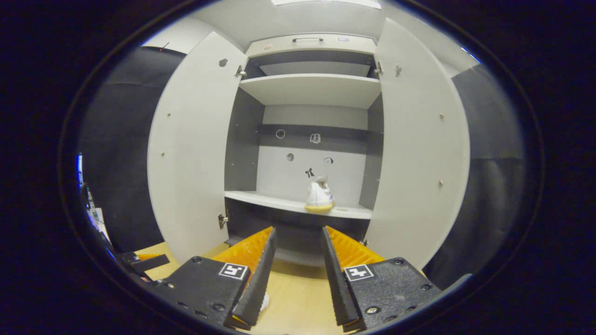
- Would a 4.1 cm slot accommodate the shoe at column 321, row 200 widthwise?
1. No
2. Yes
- 1. No
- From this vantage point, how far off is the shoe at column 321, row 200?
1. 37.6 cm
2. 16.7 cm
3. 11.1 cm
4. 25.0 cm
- 1. 37.6 cm
